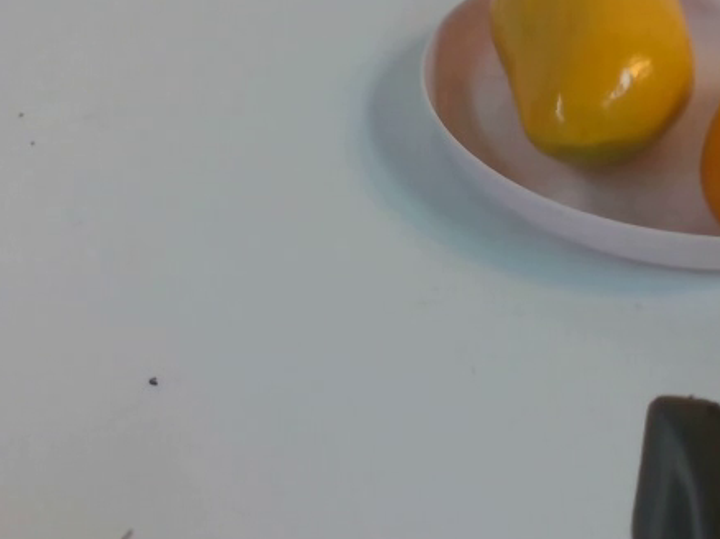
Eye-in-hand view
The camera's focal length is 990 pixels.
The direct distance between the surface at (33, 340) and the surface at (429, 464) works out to 12.5 cm.
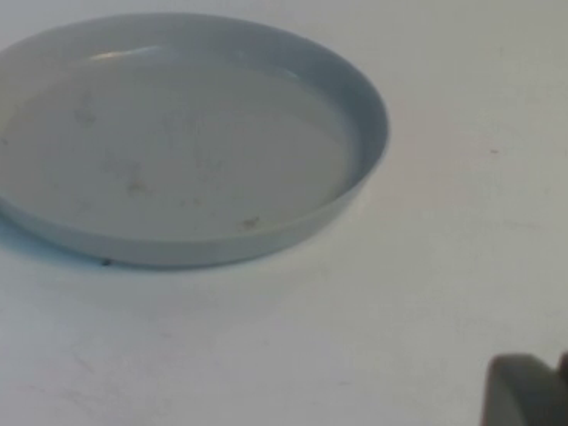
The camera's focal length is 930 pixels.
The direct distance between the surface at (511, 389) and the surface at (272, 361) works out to 22.2 cm.
